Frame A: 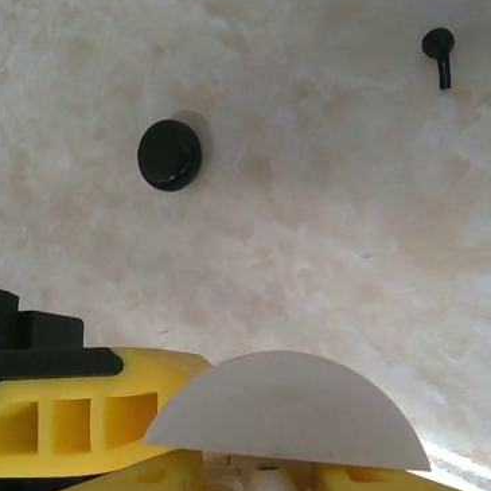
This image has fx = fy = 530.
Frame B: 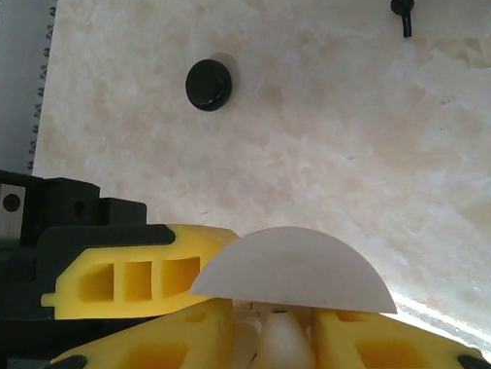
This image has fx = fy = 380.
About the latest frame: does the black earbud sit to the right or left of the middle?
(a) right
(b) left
a
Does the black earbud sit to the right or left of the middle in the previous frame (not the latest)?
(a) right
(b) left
a
